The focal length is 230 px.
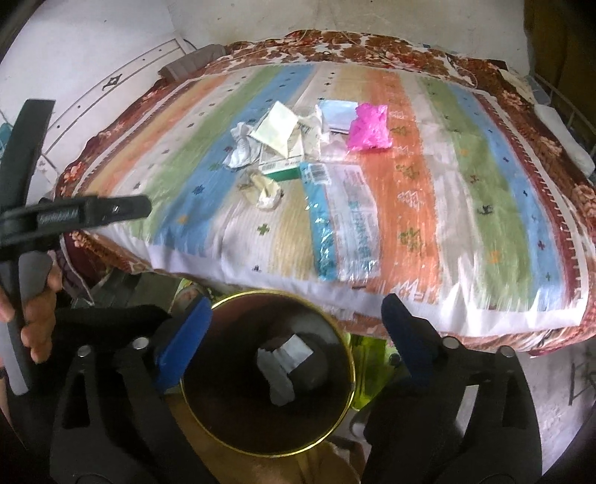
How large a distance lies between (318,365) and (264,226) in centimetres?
35.8

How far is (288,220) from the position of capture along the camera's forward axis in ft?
0.993

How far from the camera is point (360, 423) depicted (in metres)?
0.386

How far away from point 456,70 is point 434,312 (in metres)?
1.047

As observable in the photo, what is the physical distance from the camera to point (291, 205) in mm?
316

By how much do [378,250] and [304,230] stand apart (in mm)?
96

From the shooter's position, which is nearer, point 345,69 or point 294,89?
point 294,89

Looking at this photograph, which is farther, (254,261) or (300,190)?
(300,190)

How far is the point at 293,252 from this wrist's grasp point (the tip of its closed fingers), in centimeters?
15.7

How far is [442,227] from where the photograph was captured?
0.904ft

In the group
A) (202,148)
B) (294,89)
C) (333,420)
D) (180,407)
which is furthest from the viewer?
(294,89)

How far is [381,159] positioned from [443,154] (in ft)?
0.470

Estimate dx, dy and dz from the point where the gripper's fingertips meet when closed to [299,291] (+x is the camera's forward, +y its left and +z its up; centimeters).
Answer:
(17.0, -0.3, -3.8)

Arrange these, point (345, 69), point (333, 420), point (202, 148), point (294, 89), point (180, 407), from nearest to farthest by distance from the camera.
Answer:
point (333, 420) → point (180, 407) → point (202, 148) → point (294, 89) → point (345, 69)

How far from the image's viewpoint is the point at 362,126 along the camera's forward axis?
0.338 m

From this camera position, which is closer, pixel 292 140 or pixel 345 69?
pixel 292 140

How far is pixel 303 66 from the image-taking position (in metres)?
0.695

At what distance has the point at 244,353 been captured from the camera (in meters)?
0.444

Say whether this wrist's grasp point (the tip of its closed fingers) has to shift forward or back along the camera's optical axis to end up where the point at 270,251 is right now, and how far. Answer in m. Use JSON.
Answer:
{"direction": "forward", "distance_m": 0.163}

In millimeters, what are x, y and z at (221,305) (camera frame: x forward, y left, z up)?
(315, 110, -103)

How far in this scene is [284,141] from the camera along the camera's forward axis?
0.314 metres

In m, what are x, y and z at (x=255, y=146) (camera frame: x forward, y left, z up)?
(0.382, 0.071, 0.158)

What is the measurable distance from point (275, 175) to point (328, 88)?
0.406 m

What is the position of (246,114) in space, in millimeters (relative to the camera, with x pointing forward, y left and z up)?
(514, 125, 307)

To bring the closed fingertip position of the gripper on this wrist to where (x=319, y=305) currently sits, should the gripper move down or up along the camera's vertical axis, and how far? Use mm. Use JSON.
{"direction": "down", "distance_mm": 59}

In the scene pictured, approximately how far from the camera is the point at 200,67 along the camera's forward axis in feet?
3.066

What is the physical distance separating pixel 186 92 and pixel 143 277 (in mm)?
867
